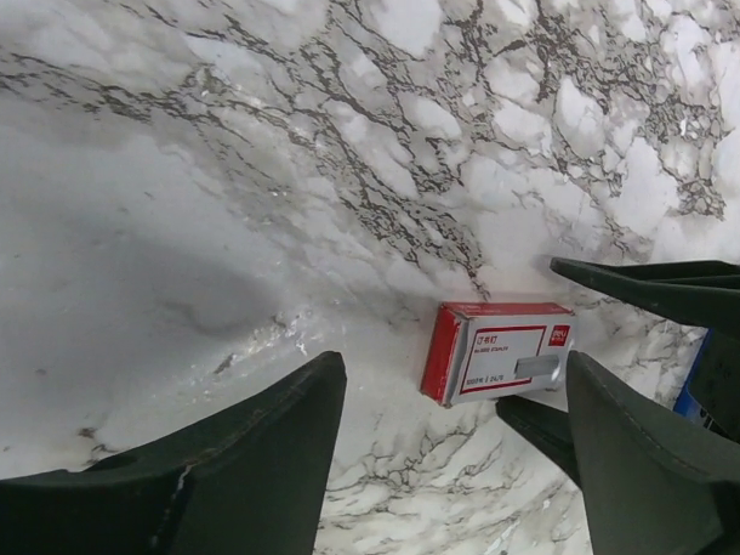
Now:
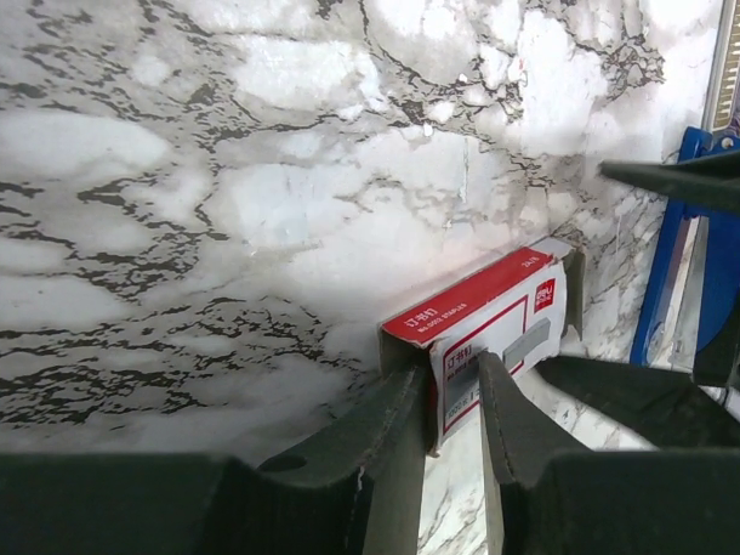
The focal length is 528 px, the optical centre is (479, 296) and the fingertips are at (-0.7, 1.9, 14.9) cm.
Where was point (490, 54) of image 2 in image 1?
[610, 151]
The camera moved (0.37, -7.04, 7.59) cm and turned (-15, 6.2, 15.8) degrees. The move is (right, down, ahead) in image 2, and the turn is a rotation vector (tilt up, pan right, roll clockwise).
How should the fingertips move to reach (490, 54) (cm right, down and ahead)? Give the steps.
Same point in image 1: (610, 151)
Lens distortion: small
With the camera's turn undone = (610, 151) rotated by (15, -6.2, -15.8) degrees = (494, -34)
Parallax in y = -34 − 54 = -88 px
Pixels from centre = -34 − 296 = -330 px
Depth = (focal length × move down − pixels from centre × move ahead) ÷ parallax = (528 × (-7.04) − (-330) × 7.59) ÷ (-88) = (-3717.12 − (-2504.7)) ÷ (-88) = -1212.42 ÷ (-88) = 13.8 cm
Right of the camera = (x − centre x) × depth ÷ focal length = (490 − 479) × 13.8 ÷ 528 = 0.3 cm
Down from the camera = (y − centre y) × depth ÷ focal length = (54 − 296) × 13.8 ÷ 528 = -6.3 cm
Offset = (right, down, depth) − fingertips = (0.3, -6.3, 13.8) − (-0.7, 1.9, 14.9) = (1.0, -8.2, -1.1) cm
Is that point where the fingertips would close? no
